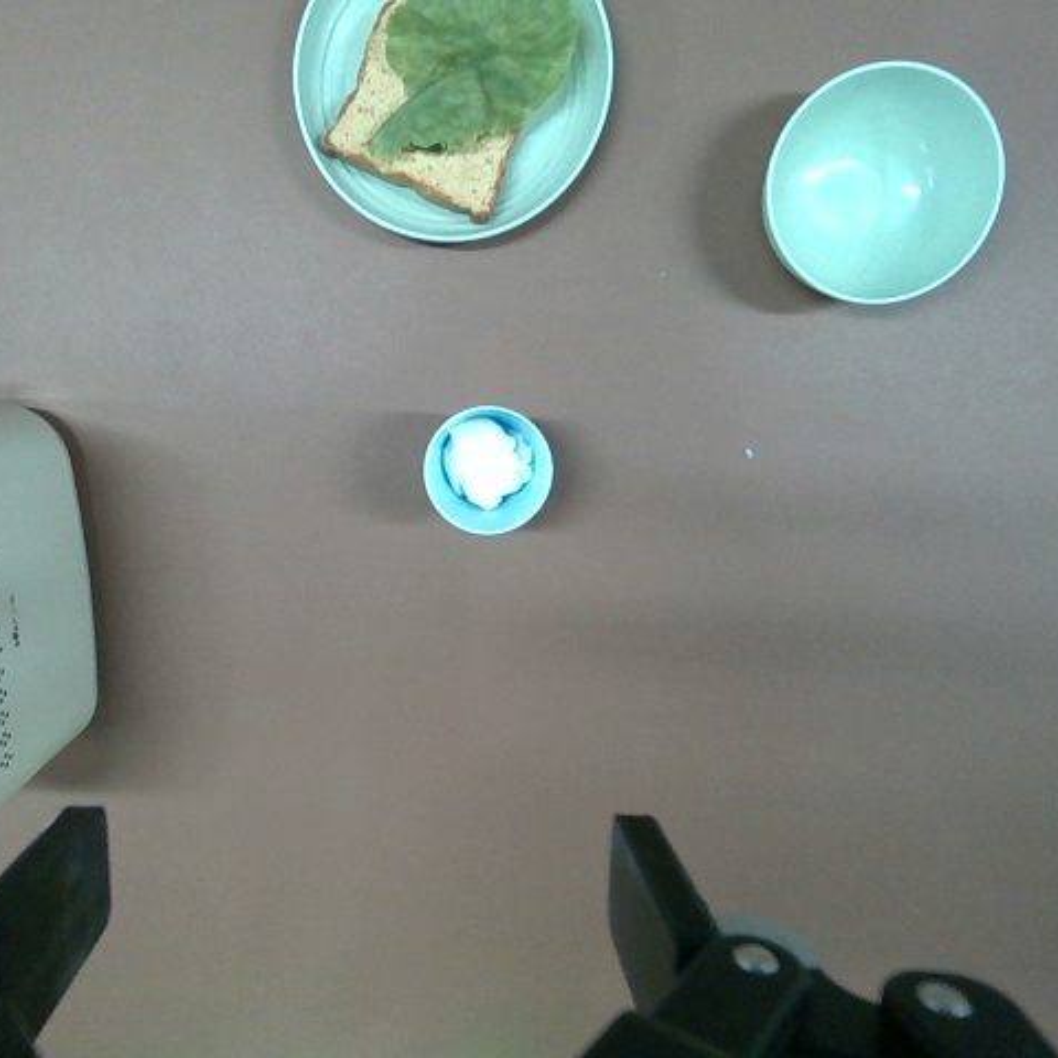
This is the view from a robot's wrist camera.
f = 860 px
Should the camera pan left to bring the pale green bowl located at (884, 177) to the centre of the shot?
No
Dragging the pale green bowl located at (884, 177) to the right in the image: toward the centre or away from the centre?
Away from the centre
